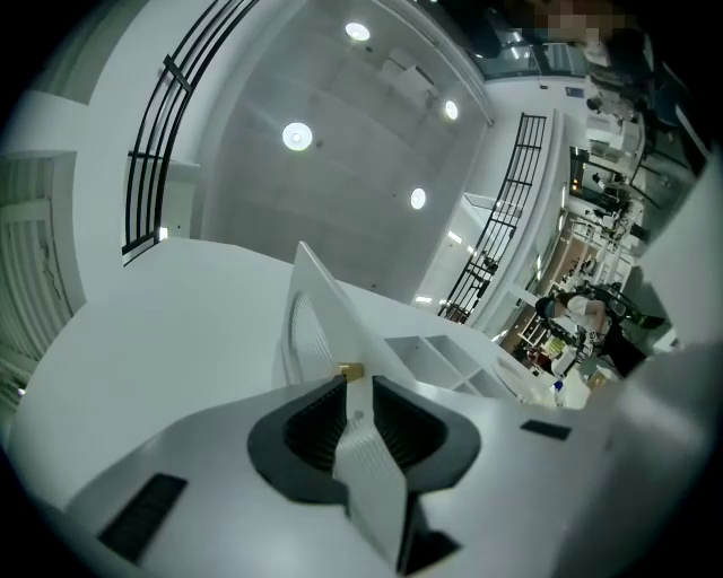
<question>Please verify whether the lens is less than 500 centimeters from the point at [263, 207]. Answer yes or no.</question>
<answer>yes</answer>
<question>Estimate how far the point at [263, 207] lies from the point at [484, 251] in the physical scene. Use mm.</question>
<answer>Looks like 6345 millimeters.</answer>
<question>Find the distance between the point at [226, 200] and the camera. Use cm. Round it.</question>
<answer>Estimated at 313 centimeters.</answer>
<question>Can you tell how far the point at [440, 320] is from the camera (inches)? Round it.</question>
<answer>The depth is 83 inches.</answer>
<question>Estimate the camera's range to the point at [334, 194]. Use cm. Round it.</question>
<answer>Approximately 426 centimeters.</answer>
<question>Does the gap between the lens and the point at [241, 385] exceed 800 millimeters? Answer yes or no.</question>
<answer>no</answer>
